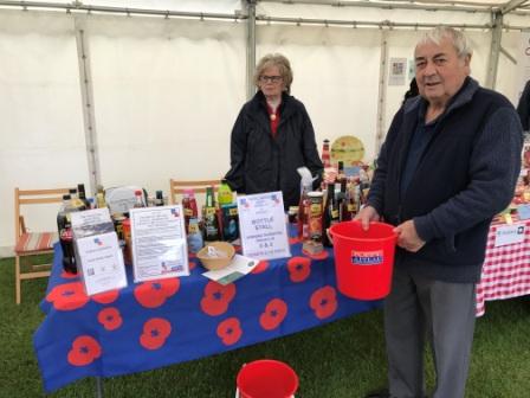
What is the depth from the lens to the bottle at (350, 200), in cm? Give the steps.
Edges: (352, 180), (348, 220)
Actual size across the line of sight ≈ 17.1 cm
Apparent size = √((352 − 348)² + (220 − 180)²) = 40 px
Focal length ≈ 410 px
Depth = focal length × actual size ÷ apparent size = 410 × 17.1 ÷ 40 = 175.3 cm
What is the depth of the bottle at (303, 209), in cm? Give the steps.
Edges: (305, 186), (301, 239)
Actual size across the line of sight ≈ 23.0 cm
Apparent size = √((305 − 301)² + (239 − 186)²) = 53 px
Depth = focal length × actual size ÷ apparent size = 410 × 23.0 ÷ 53 = 177.9 cm
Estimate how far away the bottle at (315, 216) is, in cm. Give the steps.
Edges: (315, 191), (315, 241)
Actual size across the line of sight ≈ 20.0 cm
Apparent size = 241 − 191 = 50 px
Depth = focal length × actual size ÷ apparent size = 410 × 20.0 ÷ 50 = 164.0 cm
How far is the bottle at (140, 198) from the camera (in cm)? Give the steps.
Edges: (139, 189), (139, 207)
Actual size across the line of sight ≈ 7.6 cm
Apparent size = 207 − 189 = 18 px
Depth = focal length × actual size ÷ apparent size = 410 × 7.6 ÷ 18 = 173.1 cm
